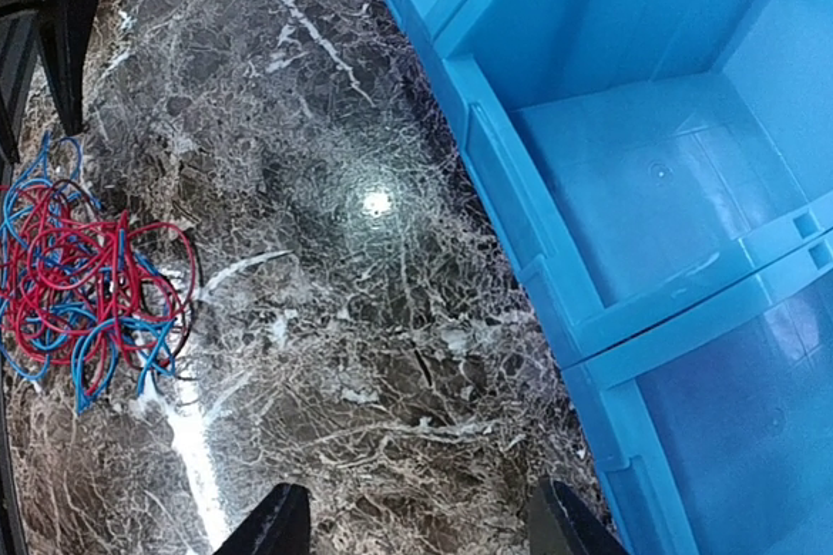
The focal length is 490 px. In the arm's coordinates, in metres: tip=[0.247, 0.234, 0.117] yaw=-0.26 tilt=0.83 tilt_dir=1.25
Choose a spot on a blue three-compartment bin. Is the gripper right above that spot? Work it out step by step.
Blue three-compartment bin: pixel (661, 91)
Where the gripper would land: (404, 478)
Offset right in the image ≈ 0.160 m
Offset up in the image ≈ 0.215 m
Image right, in the arm's axes = (cos(yaw), sin(yaw)) = (cos(-0.26), sin(-0.26)) = (0.966, -0.257)
Image up, in the arm's axes = (-sin(yaw), cos(yaw)) = (0.257, 0.966)
Move = offset right * image right + offset up * image up = 0.160 * (0.966, -0.257) + 0.215 * (0.257, 0.966) = (0.210, 0.167) m
Target = tip + move = (0.247, 0.234) + (0.210, 0.167) = (0.457, 0.401) m
Distance to move = sqrt(0.210^2 + 0.167^2) = 0.268 m
Lined up (within 0.02 m)? 0.268 >= 0.02, so no
